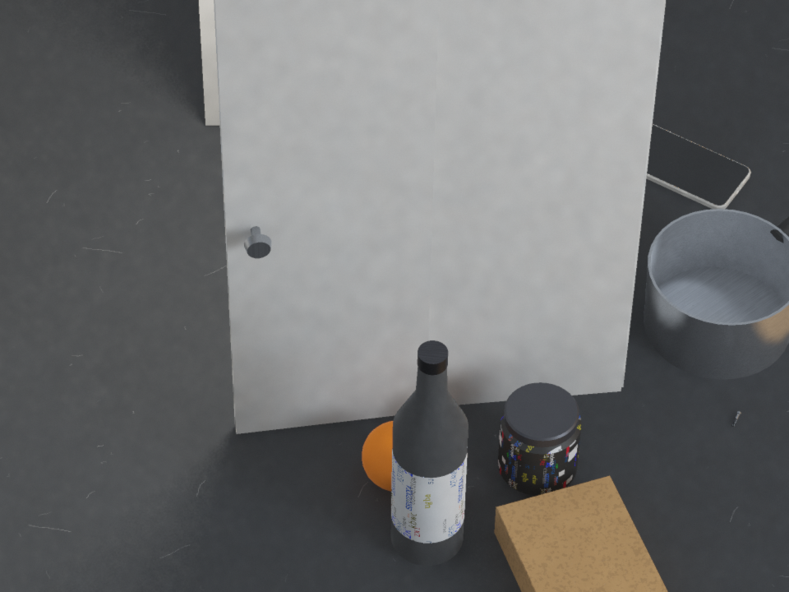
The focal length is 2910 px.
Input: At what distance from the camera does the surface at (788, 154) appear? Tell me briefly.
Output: About 3.42 m from the camera.
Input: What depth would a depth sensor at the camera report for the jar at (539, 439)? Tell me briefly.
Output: 3.01 m from the camera.
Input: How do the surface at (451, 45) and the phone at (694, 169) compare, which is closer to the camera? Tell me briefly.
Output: The surface at (451, 45), I think.
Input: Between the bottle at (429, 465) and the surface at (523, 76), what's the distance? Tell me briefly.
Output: Somewhere around 0.40 m.
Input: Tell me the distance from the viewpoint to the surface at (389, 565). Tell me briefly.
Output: About 3.03 m.
